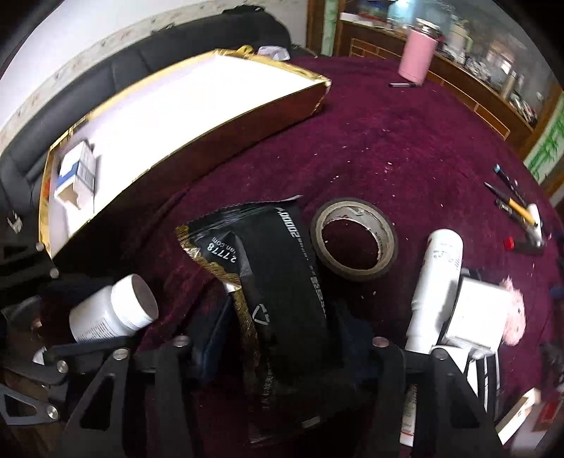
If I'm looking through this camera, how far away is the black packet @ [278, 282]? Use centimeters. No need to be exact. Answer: 9
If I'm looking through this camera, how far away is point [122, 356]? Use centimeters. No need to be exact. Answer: 6
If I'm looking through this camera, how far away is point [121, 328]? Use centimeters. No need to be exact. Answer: 9
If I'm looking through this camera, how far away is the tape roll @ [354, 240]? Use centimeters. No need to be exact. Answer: 14
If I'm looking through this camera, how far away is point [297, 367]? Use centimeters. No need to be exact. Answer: 8
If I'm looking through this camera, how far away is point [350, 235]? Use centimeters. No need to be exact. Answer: 15
